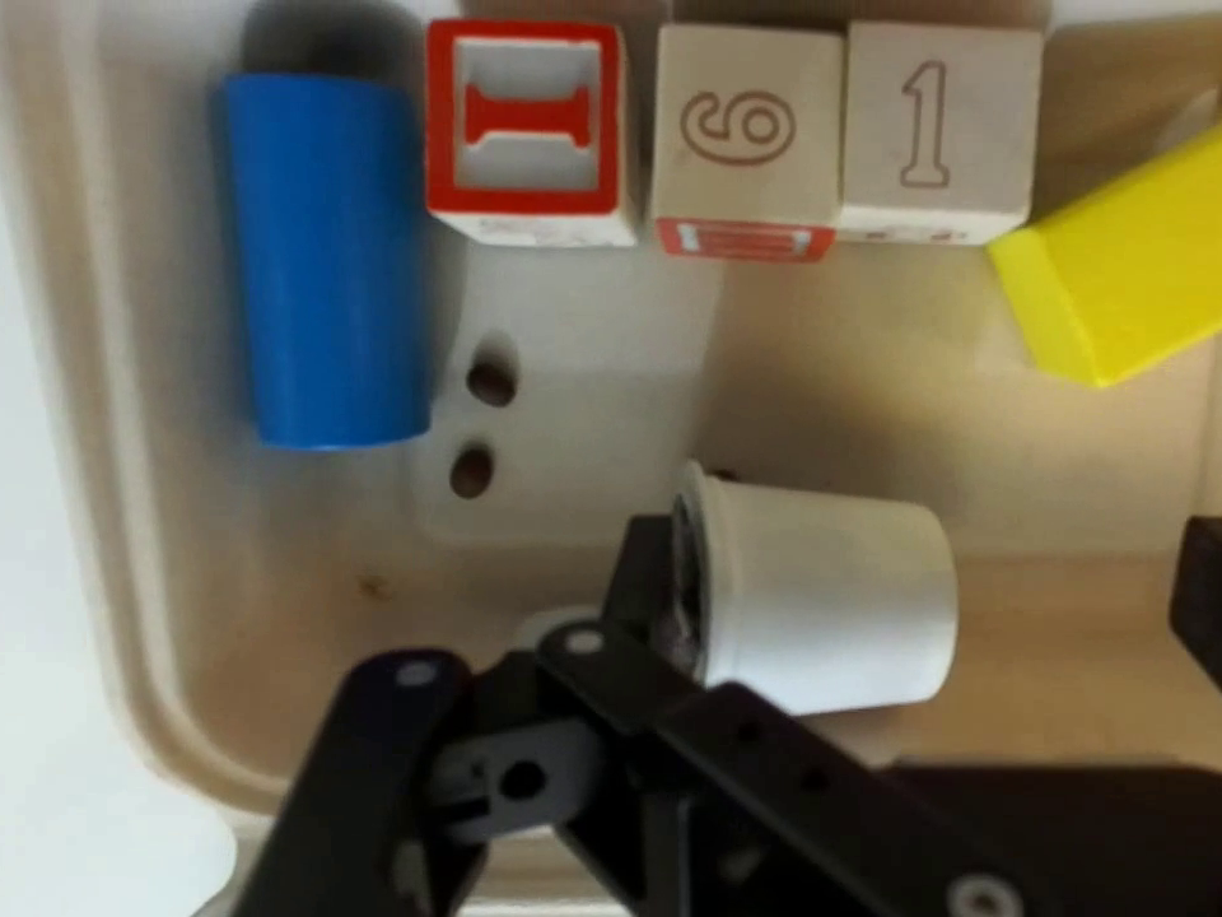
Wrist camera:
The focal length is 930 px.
Can you tell how far the smooth blue cylinder is from the camera? Tell me briefly.
Depth: 15.0 centimeters.

how long is the thing, the smooth blue cylinder
Answer in a sentence.
My estimate is 6.1 centimeters.

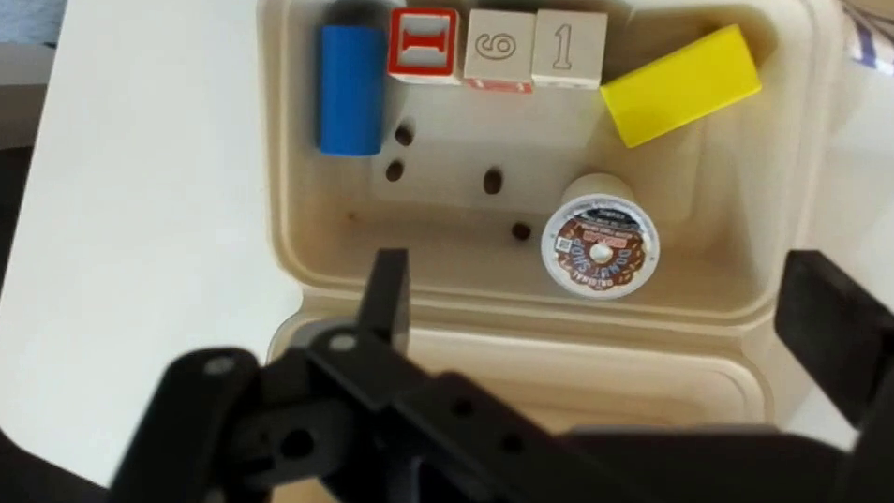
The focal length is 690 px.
Can you tell how far the yellow block is from the camera? Tell me briefly.
Depth: 29.2 centimeters.

how long is the thing, the blue cylinder
Answer in a sentence.
My estimate is 6.1 centimeters.

